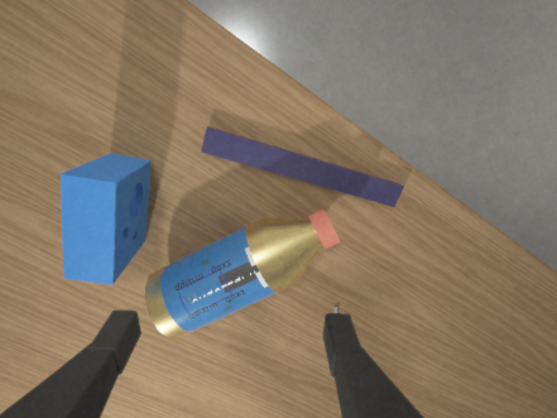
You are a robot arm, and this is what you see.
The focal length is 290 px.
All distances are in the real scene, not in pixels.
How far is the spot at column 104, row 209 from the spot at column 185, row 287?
about 8.2 centimeters
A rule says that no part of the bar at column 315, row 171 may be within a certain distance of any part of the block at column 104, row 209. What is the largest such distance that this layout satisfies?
about 4.4 centimeters
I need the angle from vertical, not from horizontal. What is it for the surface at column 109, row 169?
about 0°
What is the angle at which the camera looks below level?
about 67°
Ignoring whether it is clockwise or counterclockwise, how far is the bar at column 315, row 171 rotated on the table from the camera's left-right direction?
about 18°
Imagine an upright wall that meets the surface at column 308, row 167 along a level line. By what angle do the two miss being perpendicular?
about 1°
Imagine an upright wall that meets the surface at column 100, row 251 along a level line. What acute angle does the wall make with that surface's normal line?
about 0°
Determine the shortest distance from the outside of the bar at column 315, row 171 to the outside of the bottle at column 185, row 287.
about 1.9 centimeters
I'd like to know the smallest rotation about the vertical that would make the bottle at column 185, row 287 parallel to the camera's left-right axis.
about 27°
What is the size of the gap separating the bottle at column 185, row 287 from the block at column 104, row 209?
about 2.2 centimeters
